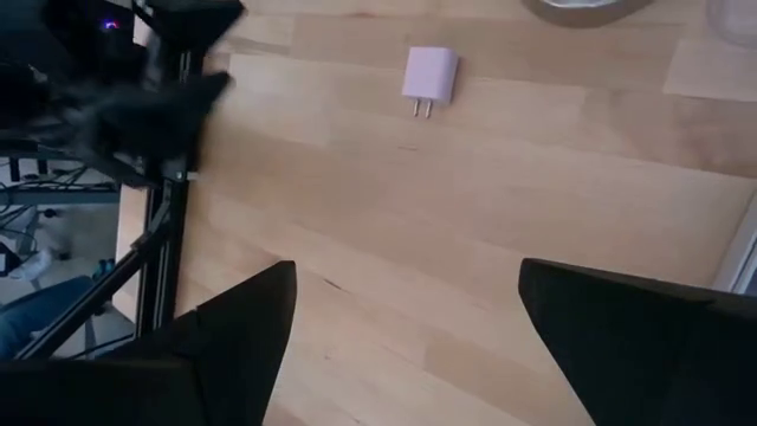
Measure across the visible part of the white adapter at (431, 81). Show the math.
Physical size ≈ 4.5 cm
Opposite edges: (404, 77), (453, 85)
Size in pixels = √((453 - 404)² + (85 - 77)²) = 50 px
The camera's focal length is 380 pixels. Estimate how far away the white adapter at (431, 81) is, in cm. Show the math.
Depth = focal length × physical size / size in pixels = 380 × 4.5 / 50 = 34.2 cm
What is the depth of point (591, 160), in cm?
29.4
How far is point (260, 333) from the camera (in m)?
0.080
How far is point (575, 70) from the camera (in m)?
0.297
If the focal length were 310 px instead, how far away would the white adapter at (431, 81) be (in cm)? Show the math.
Depth = focal length × physical size / size in pixels = 310 × 4.5 / 50 = 27.9 cm
